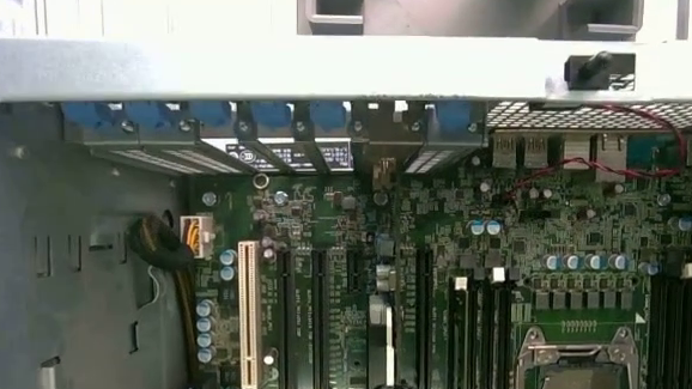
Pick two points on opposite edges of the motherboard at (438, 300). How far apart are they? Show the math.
True size ≈ 28.6 cm
Edge pixels: (196, 291), (668, 310)
Size in the image = sqrt((668 - 196)^2 + (310 - 291)^2) = 472 px
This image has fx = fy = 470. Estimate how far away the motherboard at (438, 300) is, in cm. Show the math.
Distance = focal length * true size / size in the image = 470 * 28.6 / 472 = 28.5 cm
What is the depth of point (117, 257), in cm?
20.8
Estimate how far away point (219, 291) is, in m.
0.28
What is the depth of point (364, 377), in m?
0.29
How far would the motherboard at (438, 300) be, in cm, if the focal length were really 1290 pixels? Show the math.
Distance = focal length * true size / size in the image = 1290 * 28.6 / 472 = 78.2 cm
